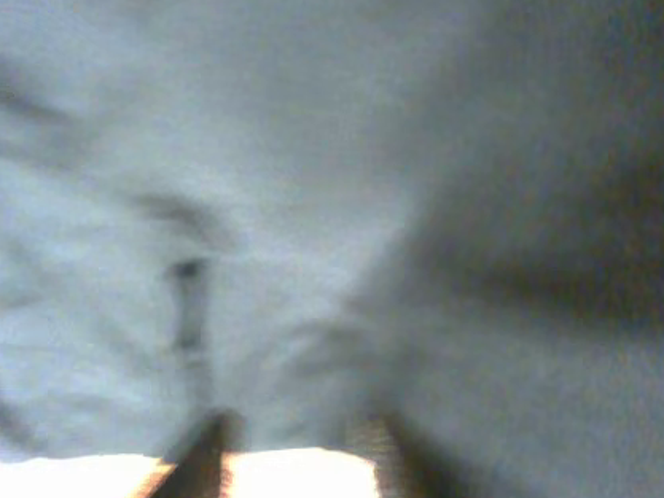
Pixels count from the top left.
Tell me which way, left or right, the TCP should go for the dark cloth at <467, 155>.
right
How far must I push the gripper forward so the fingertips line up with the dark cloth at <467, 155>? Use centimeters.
5.7 cm
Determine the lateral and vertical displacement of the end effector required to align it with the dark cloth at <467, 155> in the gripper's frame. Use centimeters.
4.3 cm to the right / 3.8 cm up
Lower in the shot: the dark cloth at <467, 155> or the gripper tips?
the gripper tips
